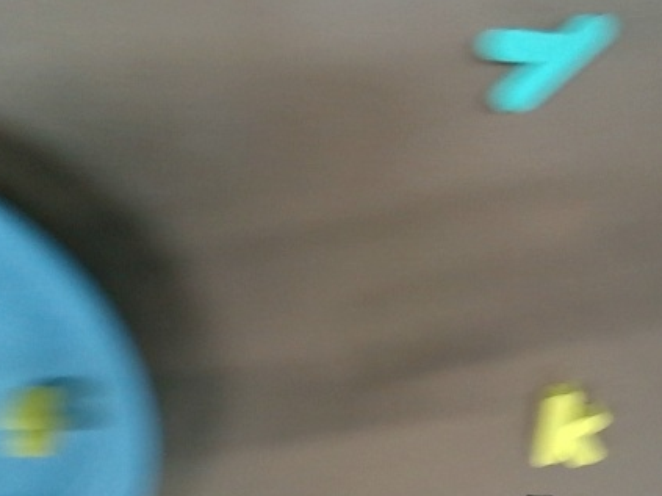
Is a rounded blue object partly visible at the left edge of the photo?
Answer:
Yes, a rounded blue object is partly visible at the left edge.
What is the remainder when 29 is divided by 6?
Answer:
The remainder when 29 is divided by 6 is 5.
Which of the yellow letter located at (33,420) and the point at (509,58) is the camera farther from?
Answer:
the yellow letter located at (33,420)
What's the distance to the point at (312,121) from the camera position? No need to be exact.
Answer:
approx. 19 centimetres
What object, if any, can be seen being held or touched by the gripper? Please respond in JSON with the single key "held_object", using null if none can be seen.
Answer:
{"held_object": null}
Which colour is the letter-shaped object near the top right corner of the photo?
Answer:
The letter-shaped object near the top right corner is turquoise.
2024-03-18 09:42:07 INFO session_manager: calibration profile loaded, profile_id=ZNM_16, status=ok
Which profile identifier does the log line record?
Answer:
The identifier is ZNM_16.
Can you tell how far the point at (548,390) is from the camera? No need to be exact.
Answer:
approx. 22 centimetres
